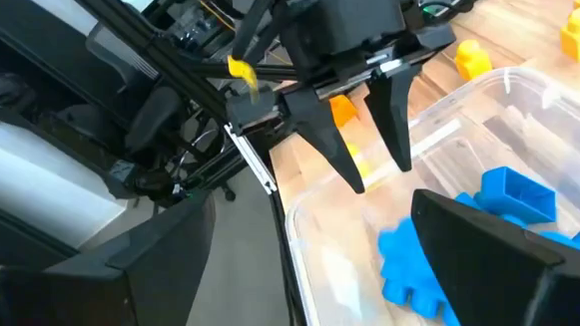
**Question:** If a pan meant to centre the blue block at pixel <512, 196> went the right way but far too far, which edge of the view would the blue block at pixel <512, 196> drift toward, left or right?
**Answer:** left

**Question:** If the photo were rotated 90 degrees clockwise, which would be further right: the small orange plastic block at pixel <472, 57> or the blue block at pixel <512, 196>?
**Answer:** the small orange plastic block

